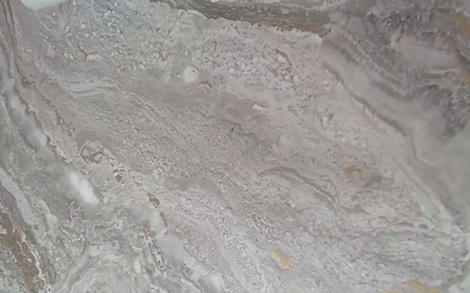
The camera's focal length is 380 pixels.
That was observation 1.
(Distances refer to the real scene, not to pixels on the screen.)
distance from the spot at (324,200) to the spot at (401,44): 0.087 m
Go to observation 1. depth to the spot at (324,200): 0.216 m
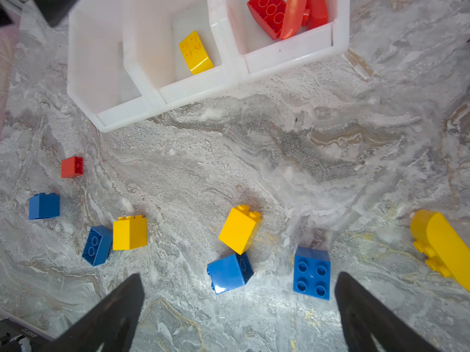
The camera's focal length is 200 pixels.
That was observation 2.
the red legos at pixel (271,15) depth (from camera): 0.237 m
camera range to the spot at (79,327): 0.065 m
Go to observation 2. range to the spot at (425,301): 0.181 m
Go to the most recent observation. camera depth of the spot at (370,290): 0.198 m
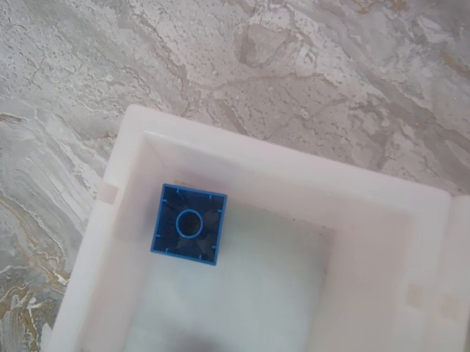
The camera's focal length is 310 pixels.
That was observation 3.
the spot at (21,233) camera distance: 0.185 m
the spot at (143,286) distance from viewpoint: 0.180 m
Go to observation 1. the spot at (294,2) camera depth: 0.237 m
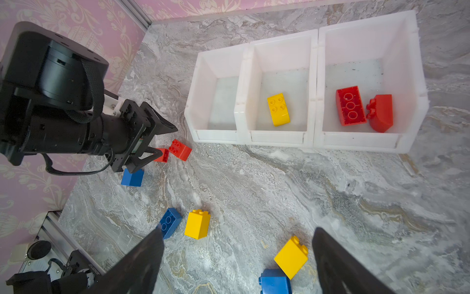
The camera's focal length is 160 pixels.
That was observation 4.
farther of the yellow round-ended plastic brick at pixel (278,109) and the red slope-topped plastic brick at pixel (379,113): The yellow round-ended plastic brick
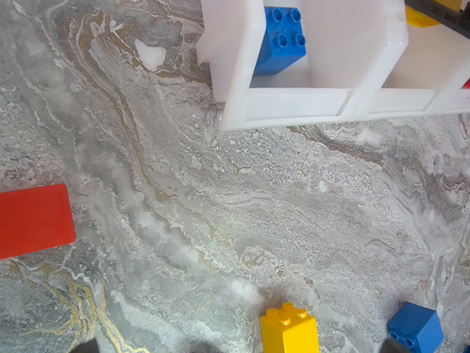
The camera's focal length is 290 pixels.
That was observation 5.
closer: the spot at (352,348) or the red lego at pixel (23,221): The red lego at pixel (23,221)
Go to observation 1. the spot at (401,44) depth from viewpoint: 0.211 m
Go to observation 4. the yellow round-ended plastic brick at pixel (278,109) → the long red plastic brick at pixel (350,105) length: 0.120 m
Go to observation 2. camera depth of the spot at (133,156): 0.333 m
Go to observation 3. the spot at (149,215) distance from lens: 0.149 m
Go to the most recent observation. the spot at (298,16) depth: 0.212 m
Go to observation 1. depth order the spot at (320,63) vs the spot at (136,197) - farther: The spot at (136,197)
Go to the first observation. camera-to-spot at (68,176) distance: 0.291 m
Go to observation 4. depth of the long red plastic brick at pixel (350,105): 0.282 m
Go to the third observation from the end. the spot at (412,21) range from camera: 0.223 m
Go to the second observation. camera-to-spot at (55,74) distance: 0.444 m
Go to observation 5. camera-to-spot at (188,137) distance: 0.214 m
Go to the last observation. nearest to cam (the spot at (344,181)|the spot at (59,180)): The spot at (59,180)
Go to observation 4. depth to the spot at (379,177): 0.255 m
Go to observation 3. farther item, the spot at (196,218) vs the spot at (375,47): The spot at (375,47)
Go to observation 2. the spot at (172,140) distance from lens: 0.306 m
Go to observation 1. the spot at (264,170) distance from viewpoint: 0.232 m
